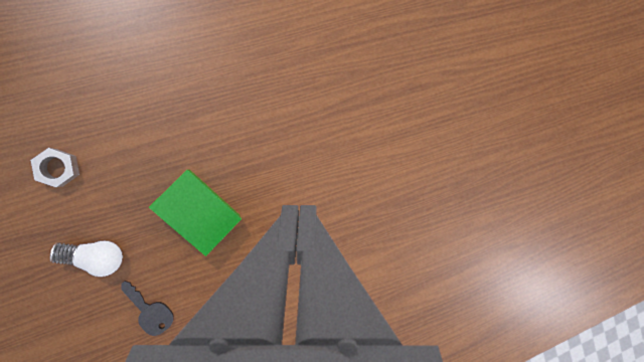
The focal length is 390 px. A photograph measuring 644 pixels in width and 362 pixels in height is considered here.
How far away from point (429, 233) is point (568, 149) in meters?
0.14

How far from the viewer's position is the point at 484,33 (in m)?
0.30

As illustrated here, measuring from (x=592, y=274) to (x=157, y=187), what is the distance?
13.85 inches

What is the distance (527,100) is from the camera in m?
0.31

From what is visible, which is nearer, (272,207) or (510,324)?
(272,207)

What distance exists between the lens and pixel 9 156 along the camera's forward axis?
0.724ft

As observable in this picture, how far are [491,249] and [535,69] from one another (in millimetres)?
147

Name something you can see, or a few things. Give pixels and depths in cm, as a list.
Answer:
- bulb (89, 256): 21.6 cm
- nut (42, 167): 22.0 cm
- block (195, 212): 22.6 cm
- key (149, 311): 23.9 cm

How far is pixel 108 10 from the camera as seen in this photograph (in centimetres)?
23.1

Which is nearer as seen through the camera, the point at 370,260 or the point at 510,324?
the point at 370,260

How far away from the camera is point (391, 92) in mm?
279

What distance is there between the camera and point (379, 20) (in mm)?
275

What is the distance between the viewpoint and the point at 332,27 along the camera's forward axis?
0.27m

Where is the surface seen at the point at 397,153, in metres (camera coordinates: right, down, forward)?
(0.055, -0.020, 0.281)

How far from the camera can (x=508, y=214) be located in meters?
0.31

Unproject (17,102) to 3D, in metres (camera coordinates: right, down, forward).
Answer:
(-0.173, -0.045, 0.221)

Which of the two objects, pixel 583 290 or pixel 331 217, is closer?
pixel 331 217

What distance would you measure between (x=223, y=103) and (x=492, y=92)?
0.20 meters
